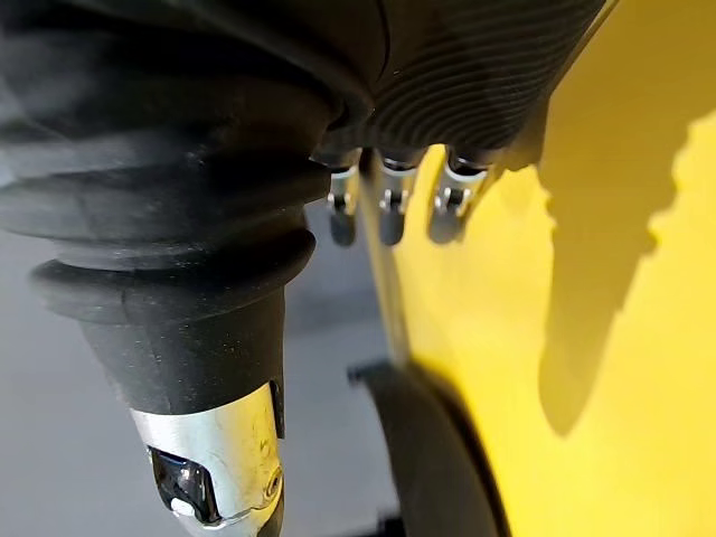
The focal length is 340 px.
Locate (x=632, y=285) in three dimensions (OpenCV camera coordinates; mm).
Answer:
(84, 1, 100)

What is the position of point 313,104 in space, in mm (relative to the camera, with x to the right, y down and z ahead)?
(-6, -31, 59)

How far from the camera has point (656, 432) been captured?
100 millimetres

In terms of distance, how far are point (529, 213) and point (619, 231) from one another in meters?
0.040

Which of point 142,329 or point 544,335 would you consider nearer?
point 142,329

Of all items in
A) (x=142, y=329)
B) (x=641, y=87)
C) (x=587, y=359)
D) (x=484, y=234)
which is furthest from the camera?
(x=484, y=234)

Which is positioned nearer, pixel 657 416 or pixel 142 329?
pixel 142 329

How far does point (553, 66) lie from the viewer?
74 mm

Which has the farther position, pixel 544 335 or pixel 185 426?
pixel 544 335

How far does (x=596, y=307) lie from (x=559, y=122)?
0.209ft

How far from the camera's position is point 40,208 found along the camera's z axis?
0.048 meters

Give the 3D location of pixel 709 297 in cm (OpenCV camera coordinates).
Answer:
(8.6, 0.4, 7.9)

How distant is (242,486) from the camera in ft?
0.284

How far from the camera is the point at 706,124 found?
7.3 cm

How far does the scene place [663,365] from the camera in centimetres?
9.4

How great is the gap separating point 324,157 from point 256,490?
10.7cm

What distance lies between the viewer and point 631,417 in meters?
0.109

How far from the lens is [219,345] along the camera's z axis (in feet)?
0.219

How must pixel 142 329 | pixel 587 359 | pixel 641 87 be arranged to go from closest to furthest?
pixel 142 329 < pixel 641 87 < pixel 587 359

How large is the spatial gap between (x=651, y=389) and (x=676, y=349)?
0.017 meters

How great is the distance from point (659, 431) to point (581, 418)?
0.033 meters

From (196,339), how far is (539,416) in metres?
0.159

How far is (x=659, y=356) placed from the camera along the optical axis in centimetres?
9.5
